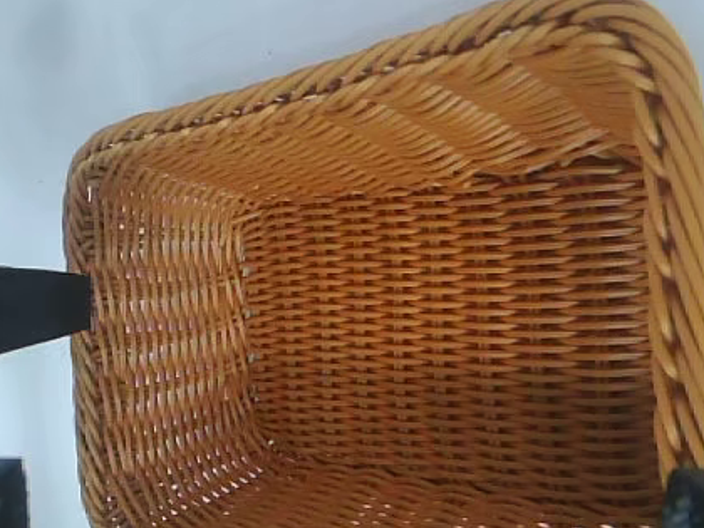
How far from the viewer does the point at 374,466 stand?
372 mm

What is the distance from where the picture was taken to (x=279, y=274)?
1.326ft

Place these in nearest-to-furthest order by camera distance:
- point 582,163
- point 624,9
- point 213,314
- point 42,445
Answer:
point 624,9 < point 582,163 < point 213,314 < point 42,445

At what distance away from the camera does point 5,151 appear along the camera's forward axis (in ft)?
1.940

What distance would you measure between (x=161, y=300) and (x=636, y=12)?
258mm

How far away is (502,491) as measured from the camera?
0.328m

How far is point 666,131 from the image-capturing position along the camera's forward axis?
19.6 centimetres

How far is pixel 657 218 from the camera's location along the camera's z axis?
0.198 meters

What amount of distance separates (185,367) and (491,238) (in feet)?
0.534

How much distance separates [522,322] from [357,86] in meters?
0.121

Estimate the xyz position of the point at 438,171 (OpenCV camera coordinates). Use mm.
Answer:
(33, -35, 329)

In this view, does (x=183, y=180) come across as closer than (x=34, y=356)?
Yes

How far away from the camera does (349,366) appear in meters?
0.380

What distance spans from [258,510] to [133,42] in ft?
0.902

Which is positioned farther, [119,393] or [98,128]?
[98,128]

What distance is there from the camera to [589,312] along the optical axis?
0.304 metres

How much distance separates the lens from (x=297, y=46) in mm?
403

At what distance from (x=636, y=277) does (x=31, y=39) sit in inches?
17.30

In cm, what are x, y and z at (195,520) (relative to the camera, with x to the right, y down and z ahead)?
(-6.8, 11.1, 36.9)

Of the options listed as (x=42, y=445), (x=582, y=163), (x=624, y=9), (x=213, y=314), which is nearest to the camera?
(x=624, y=9)

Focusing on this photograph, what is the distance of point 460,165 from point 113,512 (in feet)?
0.687

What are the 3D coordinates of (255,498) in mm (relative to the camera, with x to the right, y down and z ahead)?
(-43, 104, 378)
